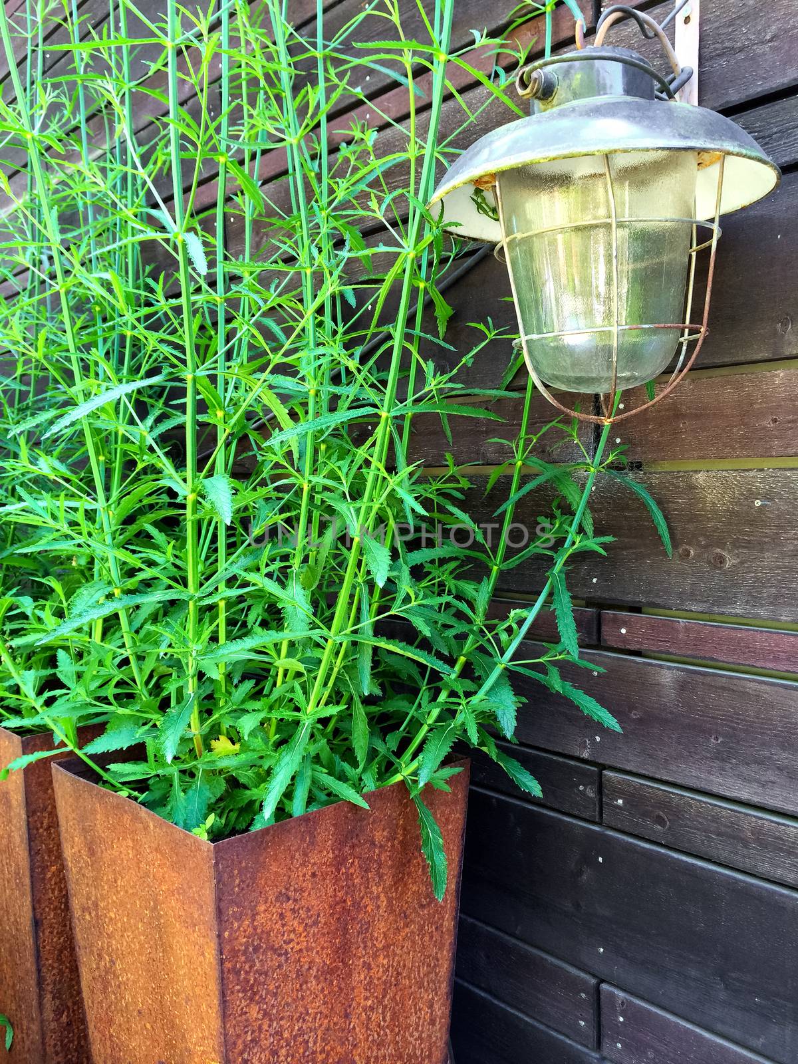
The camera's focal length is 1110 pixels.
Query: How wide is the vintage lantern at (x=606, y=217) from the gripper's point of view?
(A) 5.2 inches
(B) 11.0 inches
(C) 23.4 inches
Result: (B)
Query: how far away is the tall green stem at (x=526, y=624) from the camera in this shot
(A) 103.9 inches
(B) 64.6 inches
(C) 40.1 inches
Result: (C)
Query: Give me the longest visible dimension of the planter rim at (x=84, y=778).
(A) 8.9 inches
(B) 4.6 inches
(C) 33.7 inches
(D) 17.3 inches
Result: (D)
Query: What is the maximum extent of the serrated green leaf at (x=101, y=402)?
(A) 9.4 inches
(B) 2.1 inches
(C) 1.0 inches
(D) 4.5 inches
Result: (D)
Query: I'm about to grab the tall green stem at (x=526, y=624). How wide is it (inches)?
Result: 0.3 inches
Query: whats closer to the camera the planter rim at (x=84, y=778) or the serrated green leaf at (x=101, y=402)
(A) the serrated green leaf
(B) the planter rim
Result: (A)
